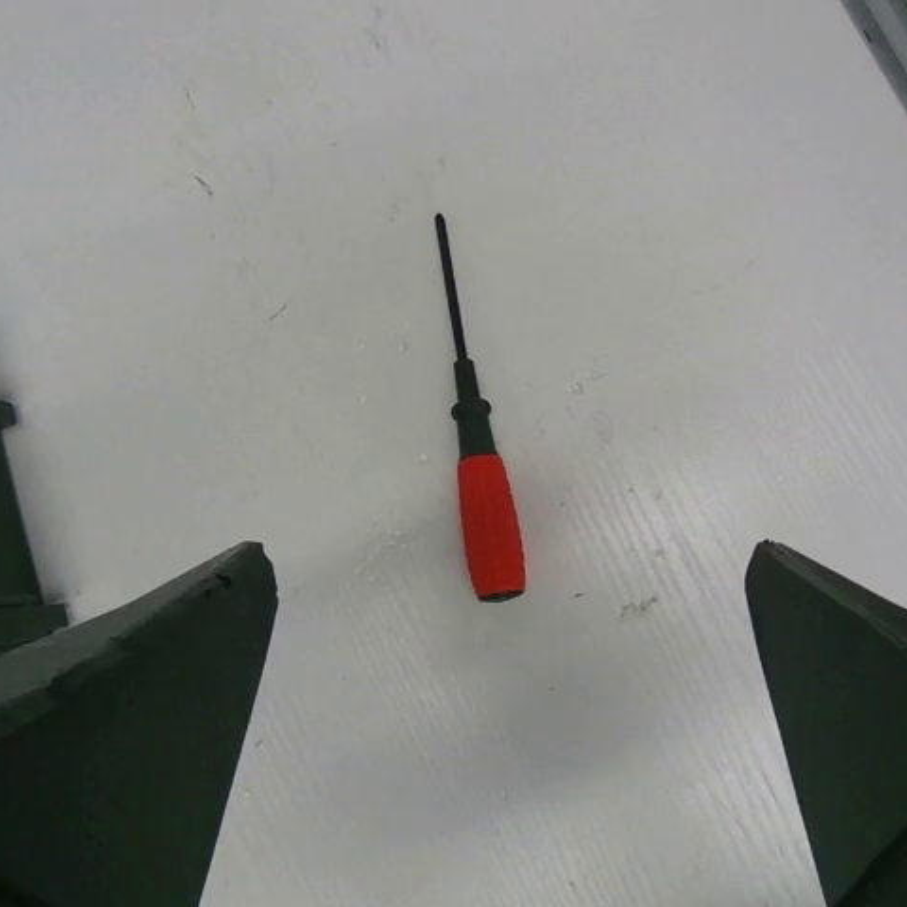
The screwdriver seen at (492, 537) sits 16.6 centimeters from the gripper's fingertips.
